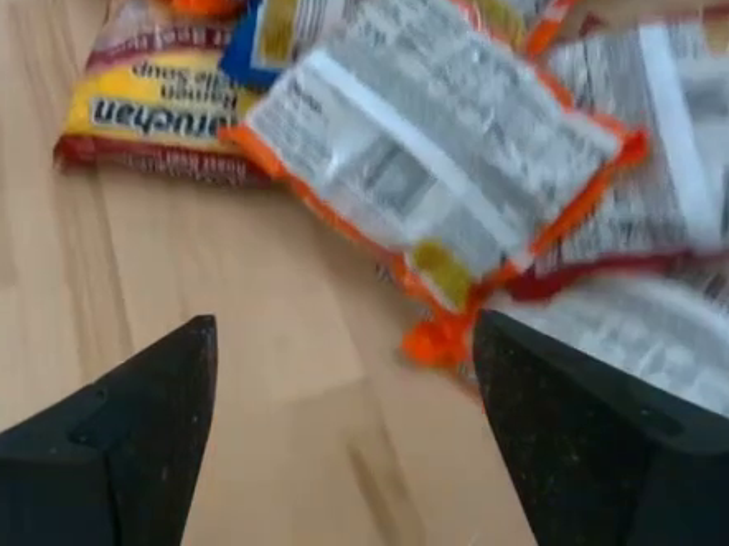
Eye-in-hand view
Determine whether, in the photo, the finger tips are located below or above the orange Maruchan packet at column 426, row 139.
below
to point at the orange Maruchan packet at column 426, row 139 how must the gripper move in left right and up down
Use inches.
1.5 right / 0.9 up
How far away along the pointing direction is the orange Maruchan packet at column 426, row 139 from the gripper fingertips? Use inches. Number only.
4.4
